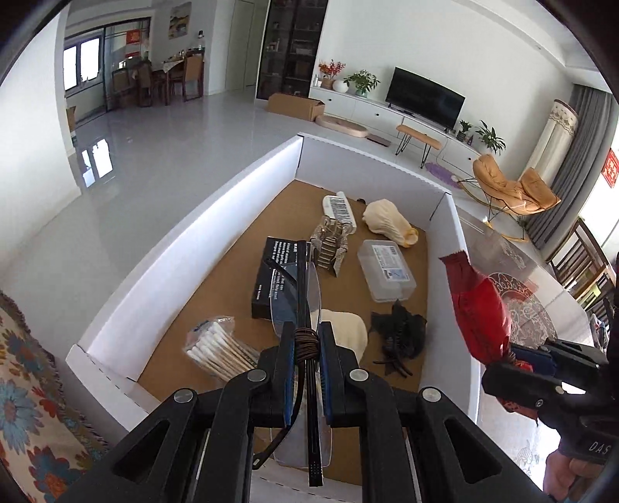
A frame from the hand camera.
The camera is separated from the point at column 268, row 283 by 0.9 feet.
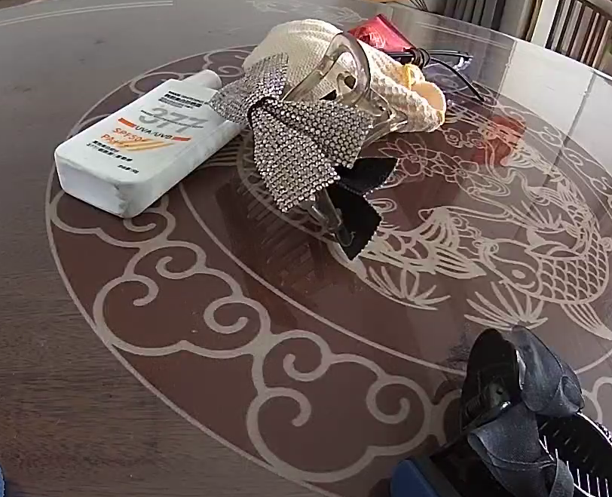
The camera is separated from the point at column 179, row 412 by 0.4 feet.
